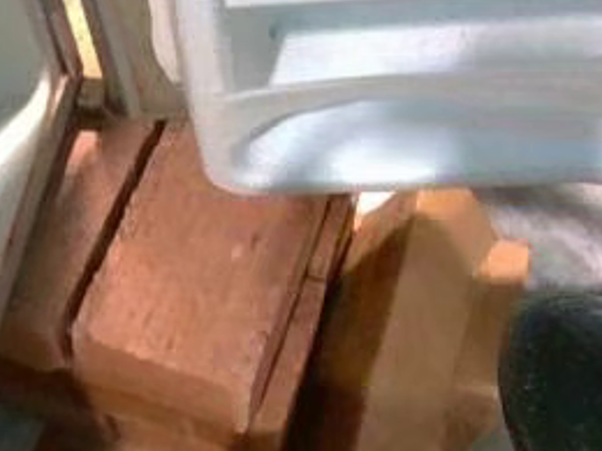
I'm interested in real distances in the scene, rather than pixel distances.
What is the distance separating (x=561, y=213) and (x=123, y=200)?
37.8cm

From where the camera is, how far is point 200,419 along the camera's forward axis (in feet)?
1.650

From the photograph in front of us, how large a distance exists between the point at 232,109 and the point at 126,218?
15.6 centimetres

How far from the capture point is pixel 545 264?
720mm

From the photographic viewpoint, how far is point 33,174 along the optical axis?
0.439 meters

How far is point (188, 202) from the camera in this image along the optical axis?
489mm

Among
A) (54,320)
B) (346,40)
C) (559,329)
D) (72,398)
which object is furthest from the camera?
(72,398)

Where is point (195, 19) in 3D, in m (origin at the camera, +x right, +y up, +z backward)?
(-0.035, 0.067, -0.309)

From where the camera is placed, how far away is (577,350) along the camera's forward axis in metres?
0.090

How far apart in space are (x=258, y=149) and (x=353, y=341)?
0.267m

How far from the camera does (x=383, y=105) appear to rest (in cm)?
37.2

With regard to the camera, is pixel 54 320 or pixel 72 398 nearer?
pixel 54 320

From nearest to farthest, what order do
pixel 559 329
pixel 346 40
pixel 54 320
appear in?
1. pixel 559 329
2. pixel 346 40
3. pixel 54 320

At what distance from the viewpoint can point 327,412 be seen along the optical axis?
59.0 centimetres

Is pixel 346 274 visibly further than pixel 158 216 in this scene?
Yes

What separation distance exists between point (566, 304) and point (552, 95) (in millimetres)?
282

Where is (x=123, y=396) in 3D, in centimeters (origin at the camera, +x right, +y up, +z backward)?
(-9.9, -9.7, -51.8)

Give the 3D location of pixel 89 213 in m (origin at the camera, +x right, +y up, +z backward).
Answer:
(-0.110, 0.006, -0.481)

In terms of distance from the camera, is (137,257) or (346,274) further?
(346,274)

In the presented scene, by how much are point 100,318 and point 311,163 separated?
14.9 centimetres

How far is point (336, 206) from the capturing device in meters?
0.527

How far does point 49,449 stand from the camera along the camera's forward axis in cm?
61.6

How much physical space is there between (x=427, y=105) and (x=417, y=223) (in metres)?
0.272
